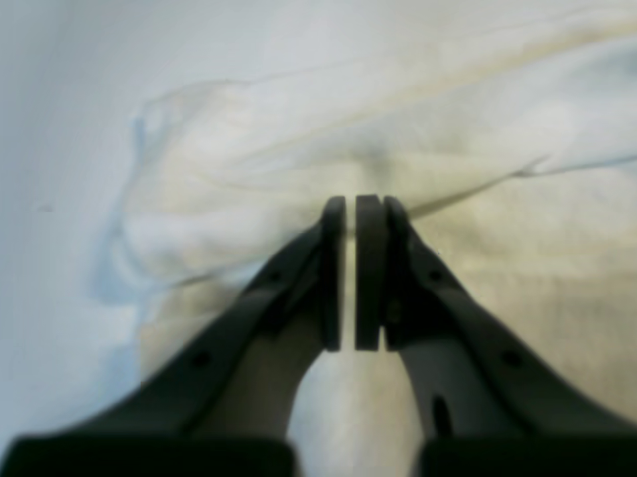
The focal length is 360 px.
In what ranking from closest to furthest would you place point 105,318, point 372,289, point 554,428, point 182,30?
point 554,428
point 372,289
point 105,318
point 182,30

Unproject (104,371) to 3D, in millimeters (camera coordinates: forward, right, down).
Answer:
(156, -86, 54)

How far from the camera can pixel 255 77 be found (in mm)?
190

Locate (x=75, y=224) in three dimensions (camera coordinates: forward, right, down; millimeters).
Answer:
(180, -111, -6)

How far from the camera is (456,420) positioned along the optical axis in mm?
68

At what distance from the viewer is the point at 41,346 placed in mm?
164

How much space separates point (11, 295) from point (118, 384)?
67 mm

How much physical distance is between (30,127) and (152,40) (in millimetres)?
79

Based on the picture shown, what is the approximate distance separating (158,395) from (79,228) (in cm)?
15.0

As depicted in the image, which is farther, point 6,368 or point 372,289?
point 6,368

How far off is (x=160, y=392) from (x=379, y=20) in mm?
199

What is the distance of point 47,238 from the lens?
0.591ft

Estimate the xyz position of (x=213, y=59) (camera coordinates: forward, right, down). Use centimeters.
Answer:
(20.0, -5.5, -9.6)

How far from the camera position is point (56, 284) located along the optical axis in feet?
0.563

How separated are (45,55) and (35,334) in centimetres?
16.3

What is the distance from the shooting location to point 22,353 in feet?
0.539

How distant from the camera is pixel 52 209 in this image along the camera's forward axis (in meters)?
0.185

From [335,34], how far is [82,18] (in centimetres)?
15.7

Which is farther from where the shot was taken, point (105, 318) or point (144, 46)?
point (144, 46)

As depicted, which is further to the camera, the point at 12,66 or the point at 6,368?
the point at 12,66

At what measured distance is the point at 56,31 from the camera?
0.233 metres

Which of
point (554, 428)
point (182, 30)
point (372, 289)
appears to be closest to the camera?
point (554, 428)

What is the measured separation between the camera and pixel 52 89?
215 mm
